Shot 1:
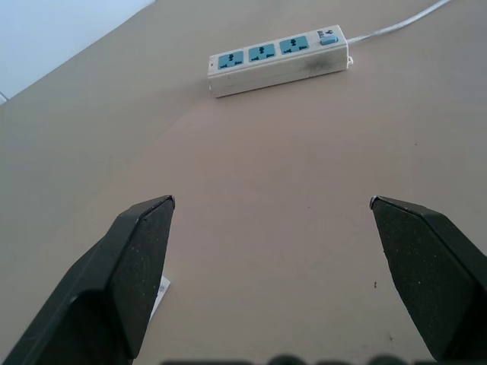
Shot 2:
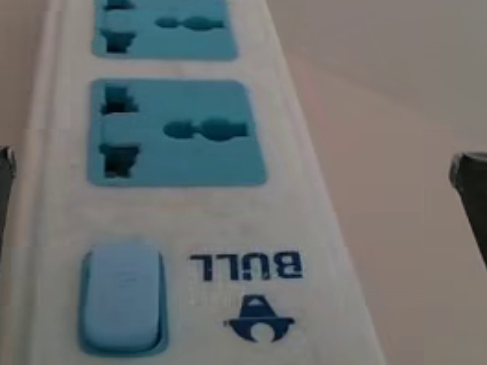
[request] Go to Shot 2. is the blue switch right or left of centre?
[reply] left
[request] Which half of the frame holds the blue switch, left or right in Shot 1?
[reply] right
